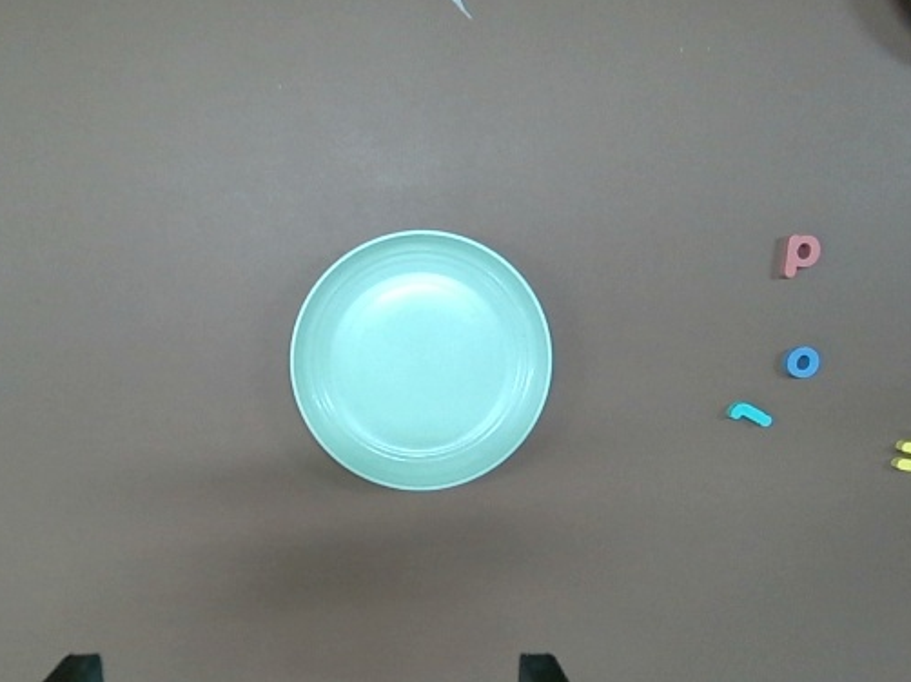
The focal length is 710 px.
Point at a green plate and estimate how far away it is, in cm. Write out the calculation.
Pixel: (421, 358)
Endpoints: (291, 360), (550, 360)
Size in the image = 550 - 291 = 259 px
True size ≈ 19.6 cm
Distance from the camera = focal length * true size / size in the image = 710 * 19.6 / 259 = 53.7 cm
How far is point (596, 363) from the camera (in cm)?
55.6
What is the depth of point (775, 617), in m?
0.58
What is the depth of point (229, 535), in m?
0.58
